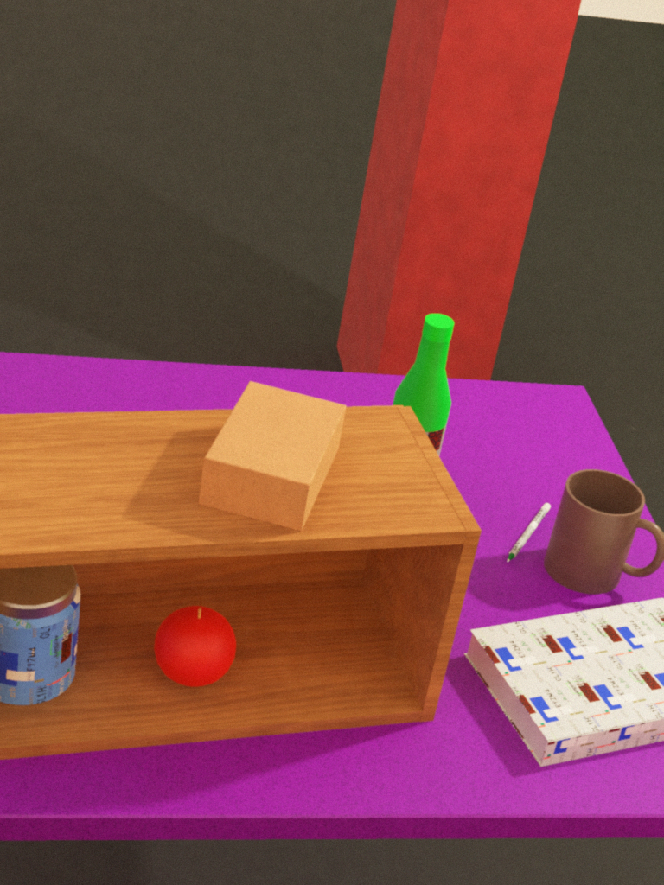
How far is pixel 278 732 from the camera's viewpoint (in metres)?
1.314

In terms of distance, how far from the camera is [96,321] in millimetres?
3283

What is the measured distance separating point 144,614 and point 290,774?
226mm

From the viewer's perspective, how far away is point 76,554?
3.748 ft

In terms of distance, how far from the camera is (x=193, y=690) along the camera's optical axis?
52.25 inches

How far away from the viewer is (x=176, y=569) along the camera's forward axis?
142.7 centimetres

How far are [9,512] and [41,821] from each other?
254mm

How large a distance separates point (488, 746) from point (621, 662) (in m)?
0.168

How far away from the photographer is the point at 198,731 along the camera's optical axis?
128.6 centimetres

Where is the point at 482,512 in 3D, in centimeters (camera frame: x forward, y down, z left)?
(165.1, 7.7, -16.6)

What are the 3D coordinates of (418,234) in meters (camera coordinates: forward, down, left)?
(2.775, -0.387, -0.162)

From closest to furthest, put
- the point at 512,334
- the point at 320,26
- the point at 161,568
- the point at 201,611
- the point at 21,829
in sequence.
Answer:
the point at 21,829 → the point at 201,611 → the point at 161,568 → the point at 512,334 → the point at 320,26

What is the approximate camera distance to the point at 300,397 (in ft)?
4.222

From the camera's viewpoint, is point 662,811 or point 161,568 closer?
point 662,811

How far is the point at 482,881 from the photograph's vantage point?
6.947 ft

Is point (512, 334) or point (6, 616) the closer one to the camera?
point (6, 616)

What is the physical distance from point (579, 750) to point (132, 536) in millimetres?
463
